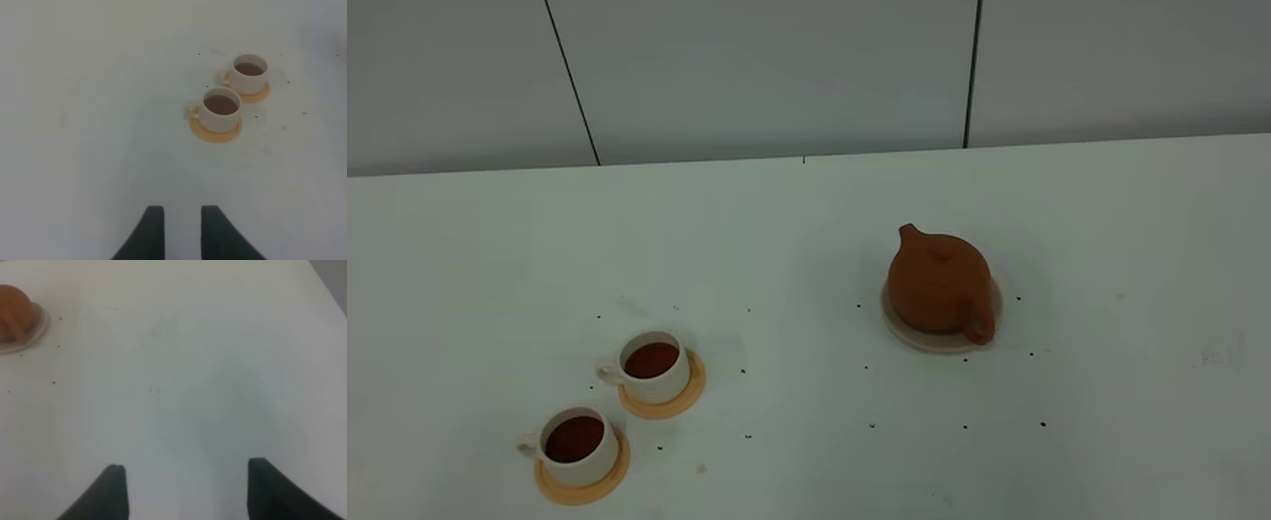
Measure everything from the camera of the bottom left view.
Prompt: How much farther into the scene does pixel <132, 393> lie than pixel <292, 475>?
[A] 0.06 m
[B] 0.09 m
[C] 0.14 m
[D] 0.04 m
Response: [B] 0.09 m

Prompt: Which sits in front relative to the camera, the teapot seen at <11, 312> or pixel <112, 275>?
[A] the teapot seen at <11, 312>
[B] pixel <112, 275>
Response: [A] the teapot seen at <11, 312>

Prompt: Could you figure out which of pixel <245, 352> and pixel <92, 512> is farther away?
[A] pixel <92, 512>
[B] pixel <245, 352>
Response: [B] pixel <245, 352>

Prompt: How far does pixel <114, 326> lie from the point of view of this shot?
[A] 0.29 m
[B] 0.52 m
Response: [B] 0.52 m

